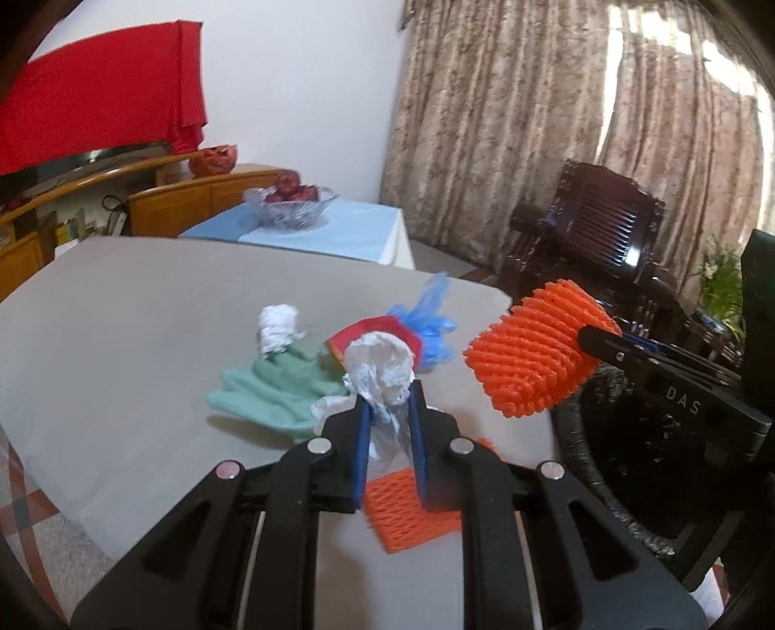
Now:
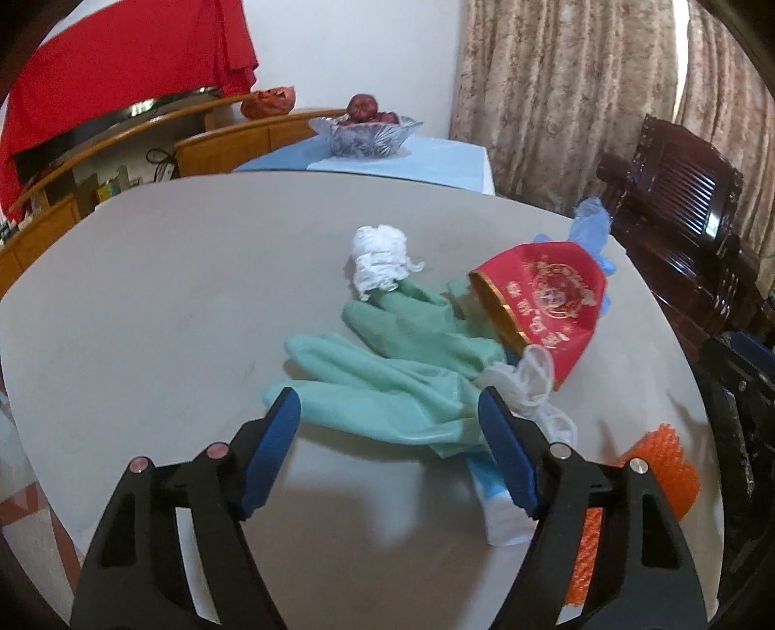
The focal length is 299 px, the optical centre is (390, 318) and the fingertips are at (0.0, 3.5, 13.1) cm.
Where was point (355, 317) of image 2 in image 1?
[258, 369]
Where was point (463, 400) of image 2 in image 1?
[308, 416]
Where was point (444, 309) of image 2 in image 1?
[312, 363]
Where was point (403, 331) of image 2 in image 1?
[284, 377]
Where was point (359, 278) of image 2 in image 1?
[262, 344]
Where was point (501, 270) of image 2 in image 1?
[345, 340]
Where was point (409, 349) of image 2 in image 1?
[286, 387]
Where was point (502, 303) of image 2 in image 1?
[341, 361]
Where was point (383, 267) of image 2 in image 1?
[277, 336]
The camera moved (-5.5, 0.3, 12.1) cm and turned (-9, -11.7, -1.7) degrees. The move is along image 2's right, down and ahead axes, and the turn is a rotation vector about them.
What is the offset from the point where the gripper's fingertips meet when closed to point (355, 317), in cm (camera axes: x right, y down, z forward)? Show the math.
In image 1: (258, 369)
Lens distortion: too large to triangulate
Depth: about 20.7 cm
Right of the camera = (x - centre x) * depth / focal length = (355 - 390) * 20.7 / 299 = -2.4 cm
Down from the camera = (y - centre y) * depth / focal length = (317 - 318) * 20.7 / 299 = -0.1 cm
Offset = (right, down, depth) - fingertips = (-2.4, -0.1, 20.7) - (0.0, 3.5, 13.1) = (-2.4, -3.6, 7.6) cm
Would closing now pinch that exact spot? no
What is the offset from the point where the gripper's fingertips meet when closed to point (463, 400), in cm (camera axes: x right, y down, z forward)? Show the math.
In image 1: (308, 416)
Lens distortion: too large to triangulate
Depth: about 13.9 cm
Right of the camera: about 3.6 cm
Down from the camera: about 4.0 cm
Offset = (right, down, depth) - fingertips = (3.6, 4.0, 13.9) - (0.0, 3.5, 13.1) = (3.6, 0.5, 0.8) cm
Would closing now pinch that exact spot? maybe
